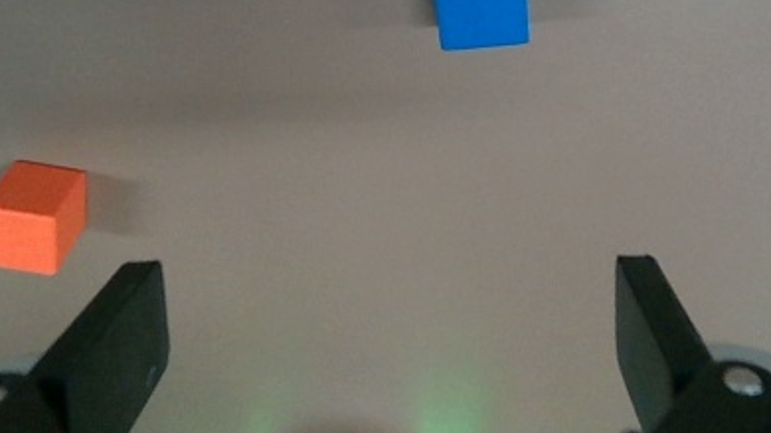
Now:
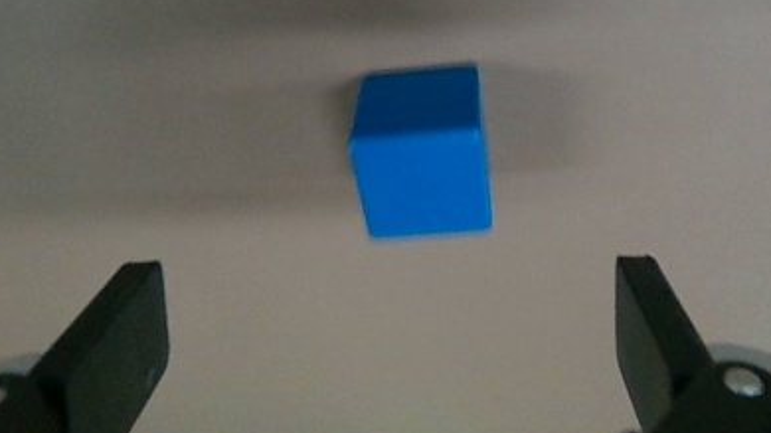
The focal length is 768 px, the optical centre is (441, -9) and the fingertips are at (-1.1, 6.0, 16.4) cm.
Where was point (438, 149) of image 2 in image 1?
out of view
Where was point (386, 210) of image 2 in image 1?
[454, 28]
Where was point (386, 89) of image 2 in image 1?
out of view
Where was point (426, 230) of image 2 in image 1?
[482, 42]
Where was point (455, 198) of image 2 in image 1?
[504, 17]
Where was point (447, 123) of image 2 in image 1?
out of view
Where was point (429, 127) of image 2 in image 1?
out of view
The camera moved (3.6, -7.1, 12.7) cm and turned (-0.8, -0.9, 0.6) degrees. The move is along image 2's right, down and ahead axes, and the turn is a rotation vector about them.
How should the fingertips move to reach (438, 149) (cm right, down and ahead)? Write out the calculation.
Same point in image 1: out of view, so can't triangulate
Estimated depth ≈ 28.4 cm
Right of the camera = (x - centre x) × depth / focal length = (438 - 441) × 28.4 / 768 = -0.1 cm
Down from the camera = (y - centre y) × depth / focal length = (149 - (-9)) × 28.4 / 768 = 5.8 cm
Offset = (right, down, depth) - fingertips = (-0.1, 5.8, 28.4) - (-1.1, 6.0, 16.4) = (1.0, -0.2, 12.0) cm
Between the fingers? no
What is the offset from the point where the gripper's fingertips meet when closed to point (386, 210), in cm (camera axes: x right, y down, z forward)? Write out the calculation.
Same point in image 1: (454, 28)
Lens distortion: small
Without the rotation = (454, 28) rotated by (0.8, 0.9, -0.6) degrees = (466, 17)
Parallax in y = 17 - 210 = -193 px
Pixels from centre = 17 - (-9) = 26 px
Depth = (focal length × move down - pixels from centre × move ahead) / parallax = (768 × (-7.1) - 26 × 12.7) / (-193) = (-5452.8 - 330.2) / (-193) = -5783 / (-193) = 30.0 cm
Right of the camera = (x - centre x) × depth / focal length = (386 - 441) × 30.0 / 768 = -2.1 cm
Down from the camera = (y - centre y) × depth / focal length = (210 - (-9)) × 30.0 / 768 = 8.6 cm
Offset = (right, down, depth) - fingertips = (-2.1, 8.6, 30.0) - (-1.1, 6.0, 16.4) = (-1.0, 2.6, 13.6) cm
Between the fingers? no
